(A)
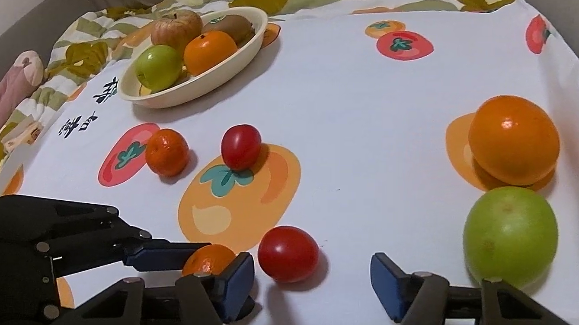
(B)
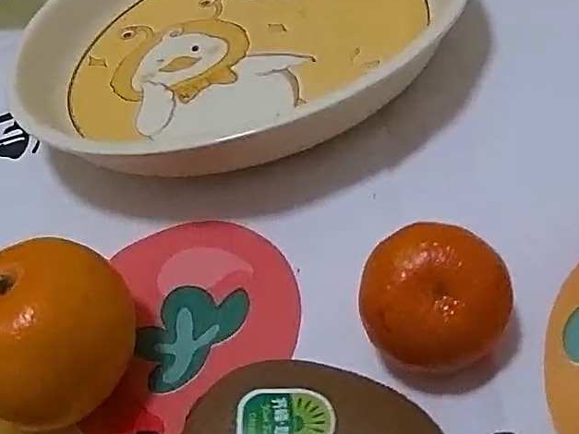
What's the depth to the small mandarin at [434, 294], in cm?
16.5
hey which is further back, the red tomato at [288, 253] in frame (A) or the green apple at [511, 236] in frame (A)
red tomato
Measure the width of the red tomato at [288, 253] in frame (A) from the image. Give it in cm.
3.3
